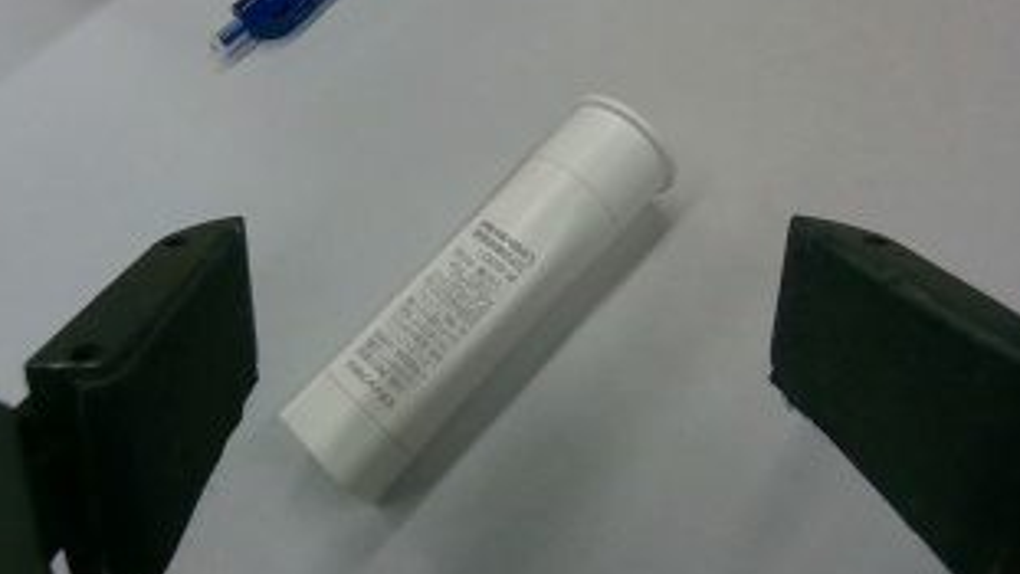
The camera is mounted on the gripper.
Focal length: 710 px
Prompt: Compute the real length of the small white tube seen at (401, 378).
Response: Roughly 8.7 cm

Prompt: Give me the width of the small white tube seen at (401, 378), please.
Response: Roughly 2.1 cm

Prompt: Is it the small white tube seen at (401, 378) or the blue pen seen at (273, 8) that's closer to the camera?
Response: The small white tube

